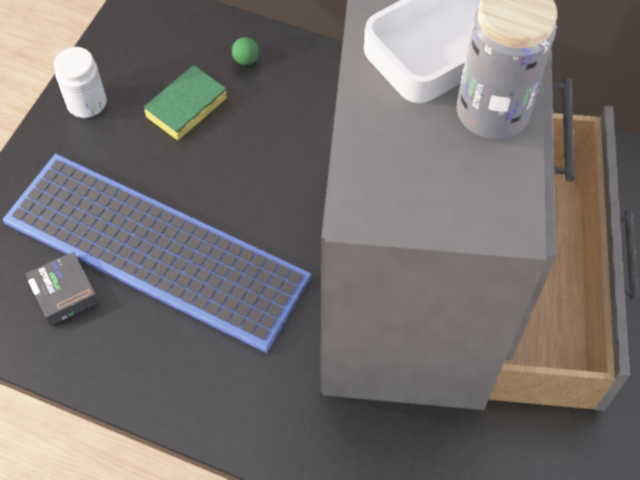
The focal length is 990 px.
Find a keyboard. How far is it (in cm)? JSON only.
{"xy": [160, 251], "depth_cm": 139.2}
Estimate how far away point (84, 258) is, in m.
1.390
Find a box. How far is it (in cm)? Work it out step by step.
Position in the image: (62, 288)
Endpoints: (50, 263), (74, 313)
Size in pixels = √((74 - 50)² + (313 - 263)²) = 55 px
True size ≈ 8.0 cm
Depth = focal length · true size / size in pixels = 990 · 8.0 / 55 = 144.0 cm
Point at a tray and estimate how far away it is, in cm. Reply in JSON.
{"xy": [421, 45], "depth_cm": 106.7}
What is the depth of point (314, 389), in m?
1.308
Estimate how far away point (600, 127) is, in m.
1.387
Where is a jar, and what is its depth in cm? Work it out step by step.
Position in the image: (80, 82)
Endpoints: (68, 49), (92, 115)
Size in pixels = √((92 - 68)² + (115 - 49)²) = 70 px
True size ≈ 10.7 cm
Depth = focal length · true size / size in pixels = 990 · 10.7 / 70 = 151.3 cm
